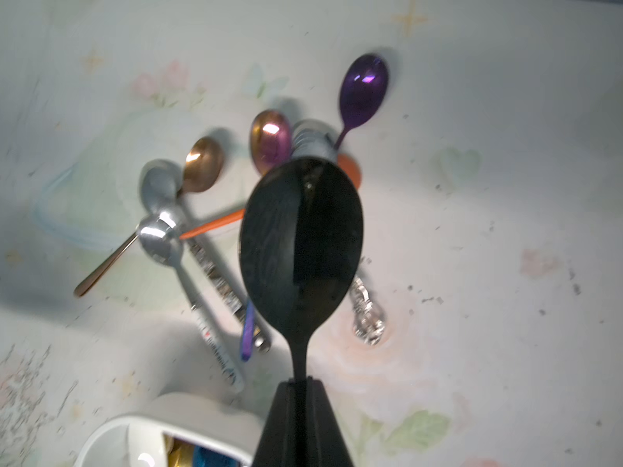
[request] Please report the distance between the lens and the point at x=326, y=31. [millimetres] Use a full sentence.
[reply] The distance between the lens and the point at x=326, y=31 is 264 millimetres.
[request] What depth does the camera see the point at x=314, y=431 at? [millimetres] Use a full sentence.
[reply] Measured from the camera, the point at x=314, y=431 is 68 millimetres away.
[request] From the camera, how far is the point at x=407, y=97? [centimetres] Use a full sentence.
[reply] The estimated depth of the point at x=407, y=97 from the camera is 25.6 centimetres.
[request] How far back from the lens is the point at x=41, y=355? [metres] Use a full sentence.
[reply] The point at x=41, y=355 is at a depth of 0.257 metres.
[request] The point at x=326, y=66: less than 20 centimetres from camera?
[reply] no
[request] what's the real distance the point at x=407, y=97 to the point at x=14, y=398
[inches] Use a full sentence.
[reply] A straight line from the point at x=407, y=97 to the point at x=14, y=398 would be 19.7 inches long.
